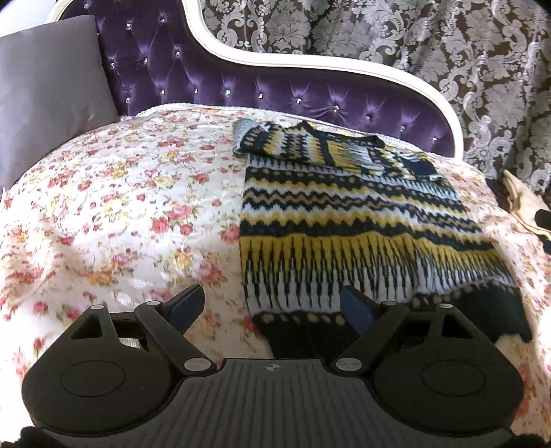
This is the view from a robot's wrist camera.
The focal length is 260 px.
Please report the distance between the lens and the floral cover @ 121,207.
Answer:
The depth is 28.6 cm.
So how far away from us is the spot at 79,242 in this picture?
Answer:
Maybe 23.6 cm.
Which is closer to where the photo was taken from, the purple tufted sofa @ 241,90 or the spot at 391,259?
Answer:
Pretty sure it's the spot at 391,259.
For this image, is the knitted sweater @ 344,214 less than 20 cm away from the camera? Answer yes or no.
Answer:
no
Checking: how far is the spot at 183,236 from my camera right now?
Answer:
Somewhere near 26.7 cm.
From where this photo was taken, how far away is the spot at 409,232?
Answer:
Its depth is about 28.9 cm.
